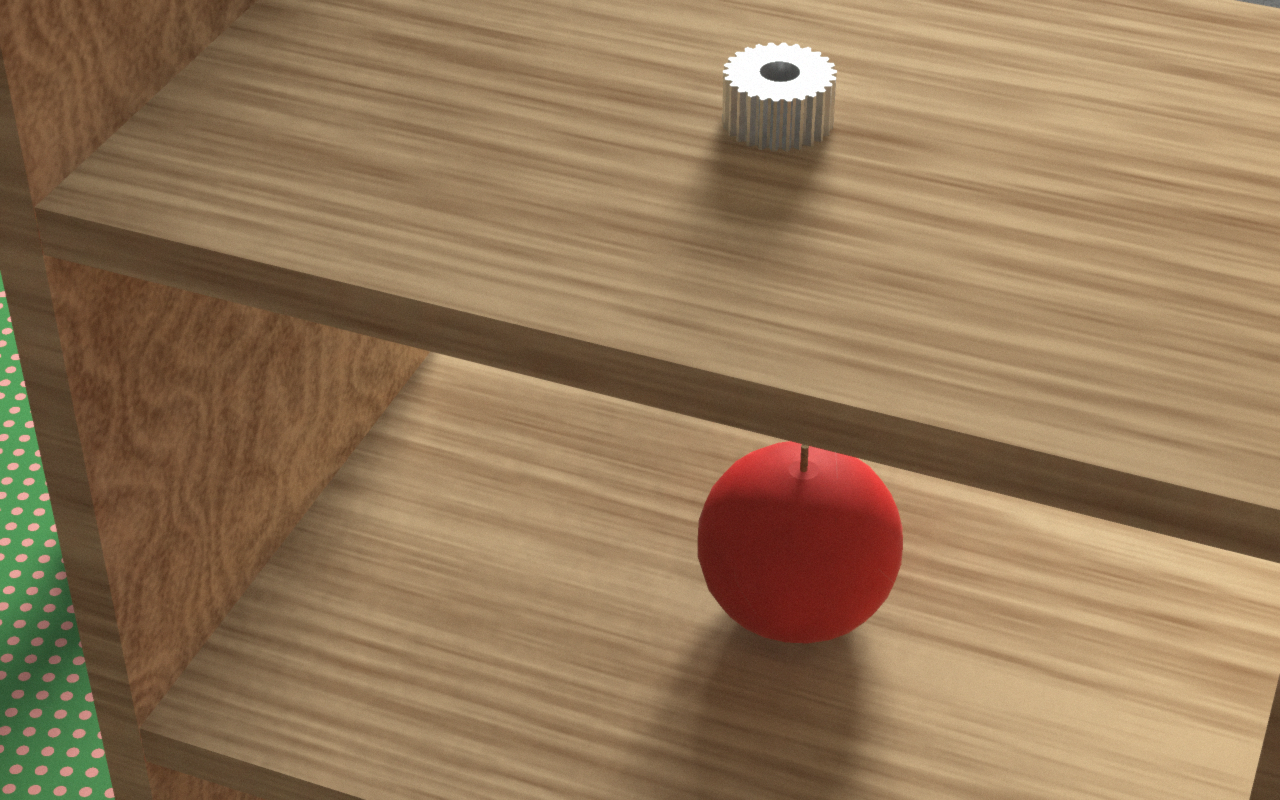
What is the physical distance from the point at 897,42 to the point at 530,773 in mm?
257

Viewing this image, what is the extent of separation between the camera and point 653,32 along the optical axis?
2.287ft

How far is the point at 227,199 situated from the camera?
2.058ft

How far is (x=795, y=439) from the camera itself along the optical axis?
0.570m

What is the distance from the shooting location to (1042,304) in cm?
58.9

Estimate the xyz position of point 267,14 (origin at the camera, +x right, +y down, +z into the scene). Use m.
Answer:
(-0.114, -0.118, 0.706)

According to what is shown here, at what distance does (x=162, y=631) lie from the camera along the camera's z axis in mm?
752

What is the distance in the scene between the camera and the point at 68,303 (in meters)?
0.652

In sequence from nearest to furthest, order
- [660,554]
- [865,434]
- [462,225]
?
1. [865,434]
2. [462,225]
3. [660,554]

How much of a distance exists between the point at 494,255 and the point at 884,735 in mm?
236

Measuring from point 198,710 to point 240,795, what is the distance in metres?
0.091

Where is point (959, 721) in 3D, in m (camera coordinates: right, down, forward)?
(0.104, 0.105, 0.754)

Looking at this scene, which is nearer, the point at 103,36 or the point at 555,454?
the point at 103,36

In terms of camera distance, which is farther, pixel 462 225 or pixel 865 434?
pixel 462 225

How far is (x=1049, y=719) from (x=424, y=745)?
0.204m

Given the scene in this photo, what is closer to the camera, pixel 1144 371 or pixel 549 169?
pixel 1144 371

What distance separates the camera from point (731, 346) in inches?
22.66

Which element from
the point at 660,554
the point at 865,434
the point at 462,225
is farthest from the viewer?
the point at 660,554

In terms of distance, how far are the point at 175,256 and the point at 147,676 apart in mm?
189

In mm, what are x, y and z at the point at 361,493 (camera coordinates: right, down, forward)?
(-102, 34, 843)

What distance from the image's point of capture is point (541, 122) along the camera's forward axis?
0.658 m

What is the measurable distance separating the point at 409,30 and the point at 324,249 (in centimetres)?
11.6

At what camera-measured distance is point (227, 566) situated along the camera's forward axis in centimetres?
78.6
